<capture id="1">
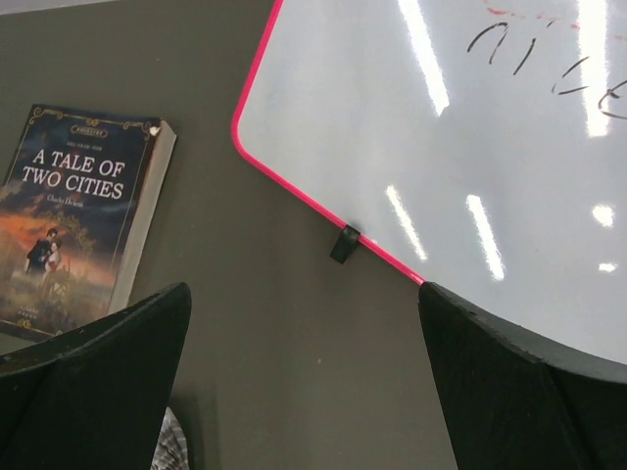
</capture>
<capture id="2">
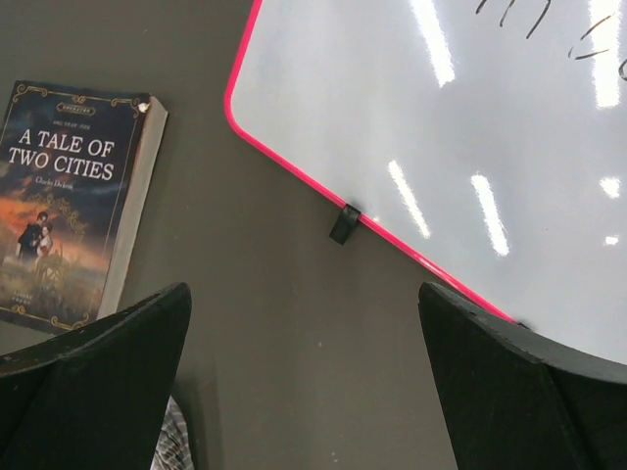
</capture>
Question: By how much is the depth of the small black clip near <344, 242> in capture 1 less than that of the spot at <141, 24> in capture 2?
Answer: 6.8cm.

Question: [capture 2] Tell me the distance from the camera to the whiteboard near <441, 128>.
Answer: Roughly 23.8cm.

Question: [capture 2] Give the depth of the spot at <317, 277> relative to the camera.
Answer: Roughly 31.1cm.

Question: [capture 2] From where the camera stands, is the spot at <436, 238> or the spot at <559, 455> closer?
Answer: The spot at <559, 455>.

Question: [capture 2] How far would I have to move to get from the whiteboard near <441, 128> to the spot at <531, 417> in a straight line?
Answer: Roughly 19.6cm.

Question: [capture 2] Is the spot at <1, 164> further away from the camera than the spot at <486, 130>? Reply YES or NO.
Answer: YES.

